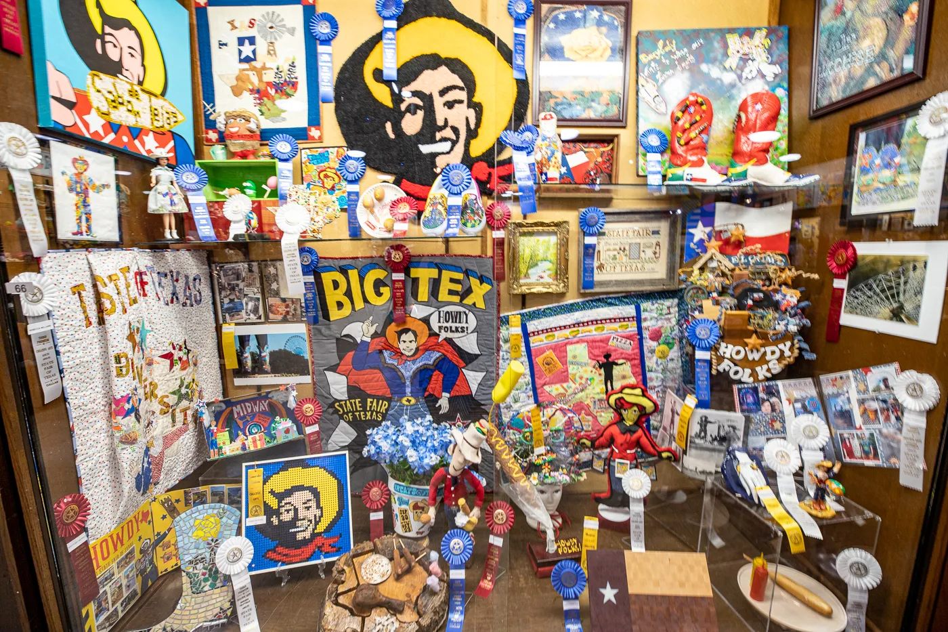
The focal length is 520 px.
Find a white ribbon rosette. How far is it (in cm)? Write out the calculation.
Location: (914, 423)
Endpoints: (911, 489), (917, 371)
Size in pixels = √((917 − 911)² + (489 − 371)²) = 118 px
Actual size ≈ 27.4 cm
Depth = focal length × actual size ÷ size in pixels = 520 × 27.4 ÷ 118 = 120.7 cm
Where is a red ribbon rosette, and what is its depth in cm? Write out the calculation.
Location: (839, 272)
Endpoints: (831, 342), (844, 240)
Size in pixels = √((844 − 831)² + (342 − 240)²) = 103 px
Actual size ≈ 26.8 cm
Depth = focal length × actual size ÷ size in pixels = 520 × 26.8 ÷ 103 = 135.3 cm
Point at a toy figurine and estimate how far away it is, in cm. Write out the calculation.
Location: (626, 446)
Endpoints: (607, 525), (637, 385)
Size in pixels = √((637 − 607)² + (525 − 385)²) = 143 px
Actual size ≈ 38.4 cm
Depth = focal length × actual size ÷ size in pixels = 520 × 38.4 ÷ 143 = 139.6 cm
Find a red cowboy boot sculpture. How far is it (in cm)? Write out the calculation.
Location: (692, 141)
Endpoints: (692, 92), (692, 181)
Size in pixels = 181 − 92 = 89 px
Actual size ≈ 25.4 cm
Depth = focal length × actual size ÷ size in pixels = 520 × 25.4 ÷ 89 = 148.4 cm
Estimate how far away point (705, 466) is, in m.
1.461
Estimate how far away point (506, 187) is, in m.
1.506
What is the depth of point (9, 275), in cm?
105.5
